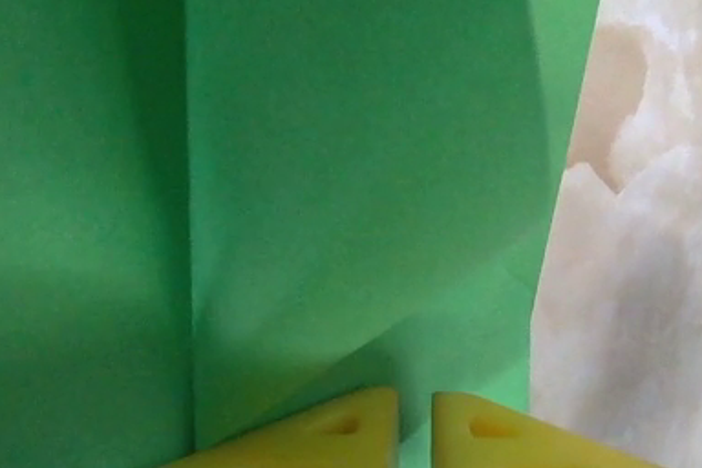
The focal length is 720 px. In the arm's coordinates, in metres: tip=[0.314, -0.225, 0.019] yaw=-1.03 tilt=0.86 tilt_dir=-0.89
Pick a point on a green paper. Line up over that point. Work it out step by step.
Green paper: at (11, 202)
Where the gripper would land: (393, 413)
Offset right in the picture: about -0.040 m
Offset up in the picture: about 0.043 m
Picture right, in the arm's axes = (cos(yaw), sin(yaw)) = (cos(-1.03), sin(-1.03)) = (0.515, -0.857)
Picture up, in the arm's axes = (-sin(yaw), cos(yaw)) = (0.857, 0.515)
Move = offset right * picture right + offset up * picture up = -0.040 * (0.515, -0.857) + 0.043 * (0.857, 0.515) = (0.016, 0.056) m
Goal = tip + move = (0.314, -0.225) + (0.016, 0.056) = (0.330, -0.169) m
Length of the move = sqrt(0.016^2 + 0.056^2) = 0.058 m
Lined up already (within 0.02 m)? 0.058 >= 0.02, so no
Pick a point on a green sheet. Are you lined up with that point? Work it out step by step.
Green sheet: at (15, 368)
Where the gripper would land: (393, 413)
Offset right in the picture: about -0.042 m
Offset up in the picture: about 0.029 m
Picture right, in the arm's axes = (cos(yaw), sin(yaw)) = (cos(-1.03), sin(-1.03)) = (0.515, -0.857)
Picture up, in the arm's axes = (-sin(yaw), cos(yaw)) = (0.857, 0.515)
Move = offset right * picture right + offset up * picture up = -0.042 * (0.515, -0.857) + 0.029 * (0.857, 0.515) = (0.003, 0.051) m
Goal = tip + move = (0.314, -0.225) + (0.003, 0.051) = (0.317, -0.174) m
Length of the move = sqrt(0.003^2 + 0.051^2) = 0.051 m
Lined up (within 0.02 m)? 0.051 >= 0.02, so no
